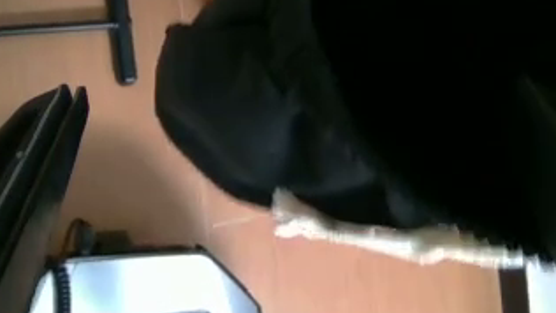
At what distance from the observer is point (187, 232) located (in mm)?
1221

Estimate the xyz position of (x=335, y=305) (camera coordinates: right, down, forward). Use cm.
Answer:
(13.6, 36.0, 142.2)

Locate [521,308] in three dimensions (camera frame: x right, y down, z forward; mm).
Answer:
(653, 407, 1588)

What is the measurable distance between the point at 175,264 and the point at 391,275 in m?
0.728

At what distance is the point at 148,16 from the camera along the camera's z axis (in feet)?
3.857

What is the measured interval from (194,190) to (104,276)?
14.15 inches

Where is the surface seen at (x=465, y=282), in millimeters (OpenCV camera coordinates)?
(509, 341, 1604)

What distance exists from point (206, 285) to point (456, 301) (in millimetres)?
878

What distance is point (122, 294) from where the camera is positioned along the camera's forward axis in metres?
0.920

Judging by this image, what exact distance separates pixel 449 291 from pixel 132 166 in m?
0.932

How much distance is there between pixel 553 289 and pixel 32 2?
1397mm

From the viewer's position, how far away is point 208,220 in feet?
4.114

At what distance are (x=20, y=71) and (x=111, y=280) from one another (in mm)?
469

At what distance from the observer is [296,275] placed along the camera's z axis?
4.506ft

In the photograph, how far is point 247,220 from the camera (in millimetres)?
1309

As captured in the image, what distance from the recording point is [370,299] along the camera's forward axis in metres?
1.470

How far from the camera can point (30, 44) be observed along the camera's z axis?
3.566 feet

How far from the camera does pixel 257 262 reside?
1.324 meters
